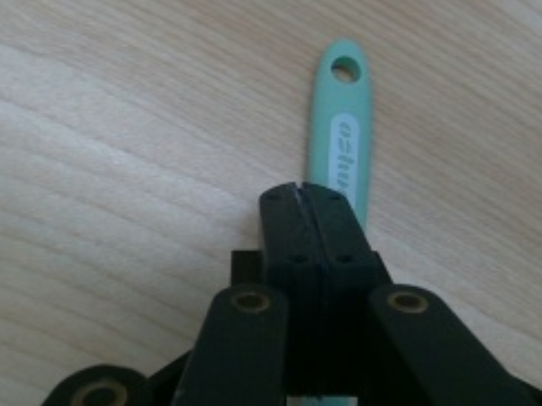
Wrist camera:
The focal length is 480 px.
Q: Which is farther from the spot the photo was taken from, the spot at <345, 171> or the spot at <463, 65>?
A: spot at <463, 65>
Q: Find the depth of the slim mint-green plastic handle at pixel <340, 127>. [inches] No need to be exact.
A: 4
